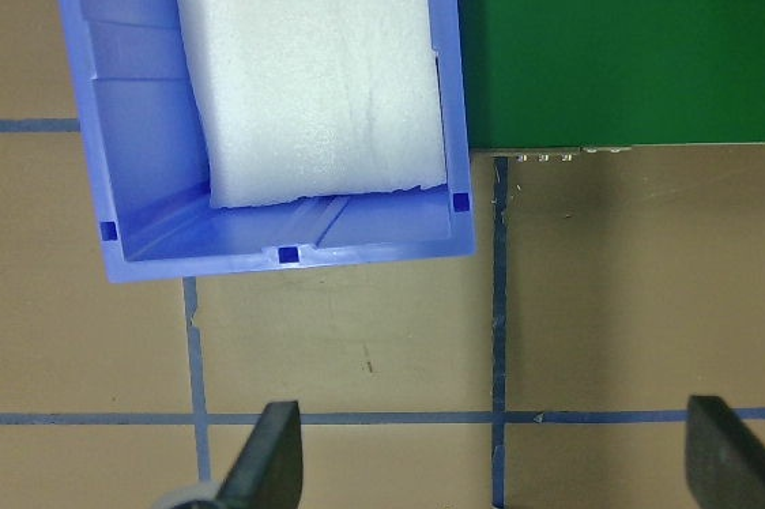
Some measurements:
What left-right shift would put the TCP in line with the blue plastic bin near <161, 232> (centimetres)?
18.0 cm to the left

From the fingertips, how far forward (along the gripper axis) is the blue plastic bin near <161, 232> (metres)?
0.216 m

